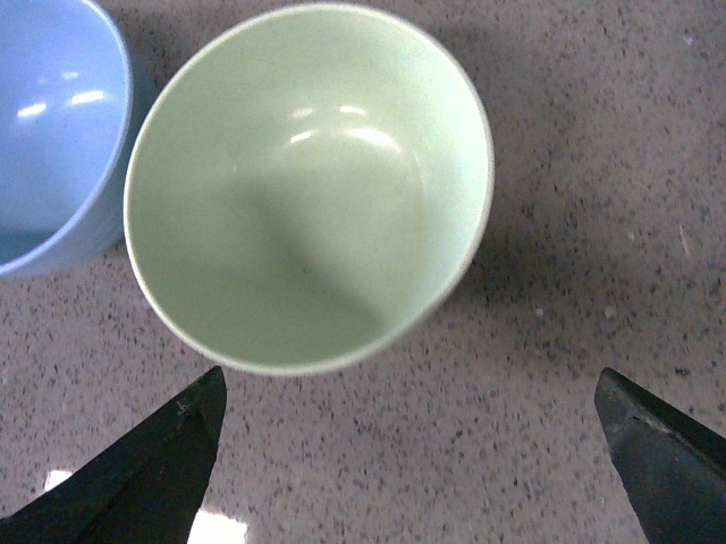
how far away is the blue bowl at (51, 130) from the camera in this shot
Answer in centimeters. About 24.4 centimeters.
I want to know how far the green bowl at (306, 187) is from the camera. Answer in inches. I'd estimate 8.4 inches.
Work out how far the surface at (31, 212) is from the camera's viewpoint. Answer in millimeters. I'd say 234 millimeters.
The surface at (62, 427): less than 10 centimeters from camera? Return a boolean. false
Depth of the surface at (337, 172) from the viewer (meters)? Close to 0.210 meters.
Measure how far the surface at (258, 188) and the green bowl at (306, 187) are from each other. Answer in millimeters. ~23 millimeters
